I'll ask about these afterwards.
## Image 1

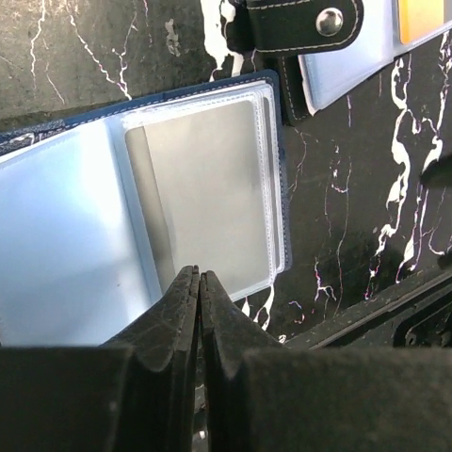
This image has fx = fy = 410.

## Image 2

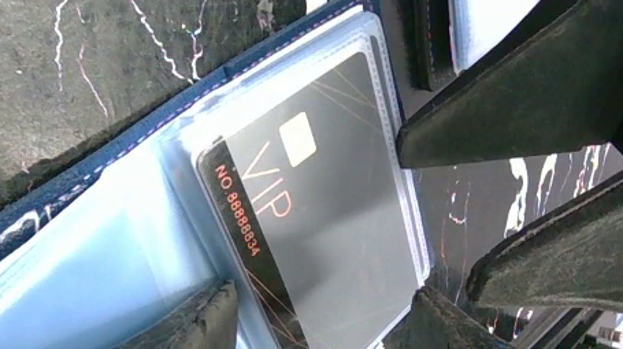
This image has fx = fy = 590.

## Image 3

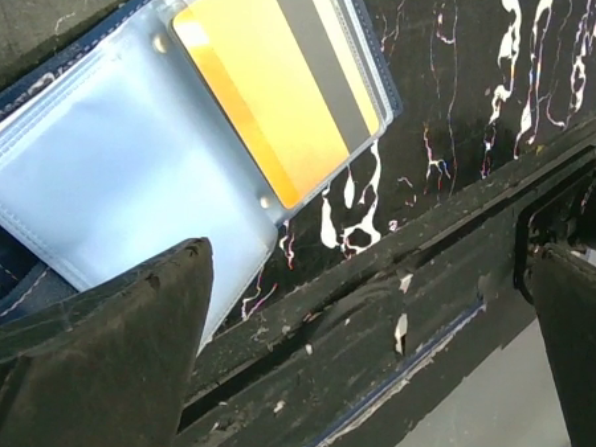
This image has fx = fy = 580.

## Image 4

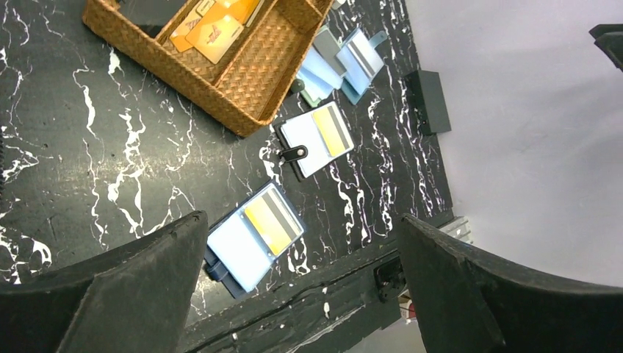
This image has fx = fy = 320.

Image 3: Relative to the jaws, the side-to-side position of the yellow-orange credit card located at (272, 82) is 0.035 m left.
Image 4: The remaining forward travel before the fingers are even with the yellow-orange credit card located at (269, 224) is 0.172 m.
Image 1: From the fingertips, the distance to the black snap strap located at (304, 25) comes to 0.103 m.
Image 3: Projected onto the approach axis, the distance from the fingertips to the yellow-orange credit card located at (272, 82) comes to 0.072 m.
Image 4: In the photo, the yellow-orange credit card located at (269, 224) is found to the left of the gripper.
